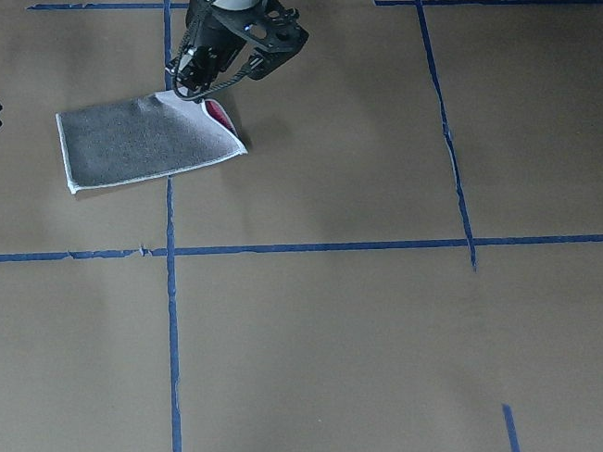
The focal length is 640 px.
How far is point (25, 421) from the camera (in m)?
0.745
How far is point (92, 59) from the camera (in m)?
0.949
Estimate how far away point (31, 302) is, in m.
0.799
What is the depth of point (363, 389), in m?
0.776
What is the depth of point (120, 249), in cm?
83.1
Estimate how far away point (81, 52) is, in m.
0.955
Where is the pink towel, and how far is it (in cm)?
(158, 133), 88.9 cm
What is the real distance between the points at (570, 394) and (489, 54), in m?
0.496
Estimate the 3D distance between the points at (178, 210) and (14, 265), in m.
0.221
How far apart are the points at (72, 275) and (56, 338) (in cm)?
8.0
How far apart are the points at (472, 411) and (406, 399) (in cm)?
7.9
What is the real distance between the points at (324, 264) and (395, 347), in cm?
13.4
